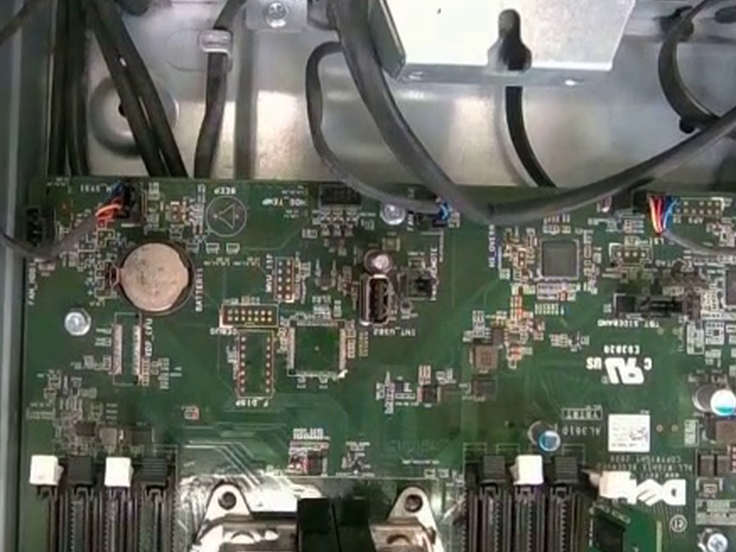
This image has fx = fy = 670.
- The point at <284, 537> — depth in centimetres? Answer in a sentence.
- The distance between the lens and the point at <284, 537> is 19 centimeters.
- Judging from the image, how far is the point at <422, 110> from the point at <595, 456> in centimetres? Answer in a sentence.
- The real-world distance between the point at <422, 110> and the point at <595, 456> is approximately 12 centimeters.
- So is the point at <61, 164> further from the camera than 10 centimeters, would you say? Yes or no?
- Yes.
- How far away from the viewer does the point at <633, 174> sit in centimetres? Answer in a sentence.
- The distance from the camera to the point at <633, 174> is 20 centimeters.
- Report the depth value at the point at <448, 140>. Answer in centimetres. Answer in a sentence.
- Measured from the camera, the point at <448, 140> is 22 centimeters away.
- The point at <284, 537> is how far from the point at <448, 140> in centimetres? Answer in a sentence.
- The vector from the point at <448, 140> to the point at <284, 537> has a length of 13 centimeters.
